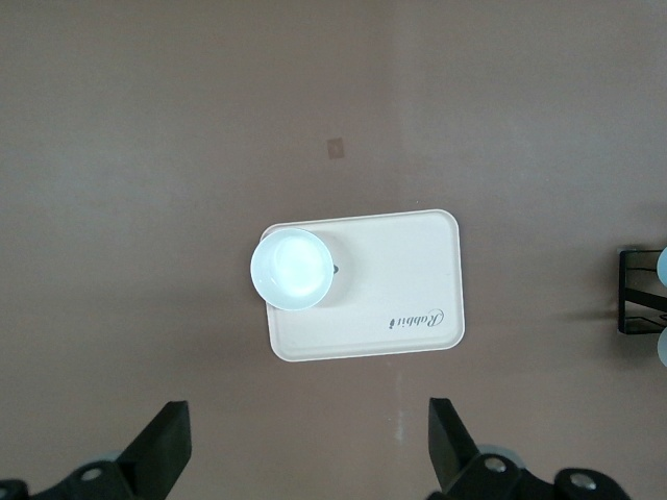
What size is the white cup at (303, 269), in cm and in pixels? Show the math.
Actual size ≈ 11.9 cm
Endpoints: (251, 269), (334, 269)
Size in the image = 334 − 251 = 83 px
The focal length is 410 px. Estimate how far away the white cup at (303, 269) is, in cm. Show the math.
Depth = focal length × actual size ÷ size in the image = 410 × 11.9 ÷ 83 = 58.8 cm
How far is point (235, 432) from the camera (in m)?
0.660
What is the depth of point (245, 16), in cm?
59.7
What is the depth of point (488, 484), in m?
0.096
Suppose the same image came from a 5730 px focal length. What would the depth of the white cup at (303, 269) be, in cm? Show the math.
Depth = focal length × actual size ÷ size in the image = 5730 × 11.9 ÷ 83 = 821.5 cm
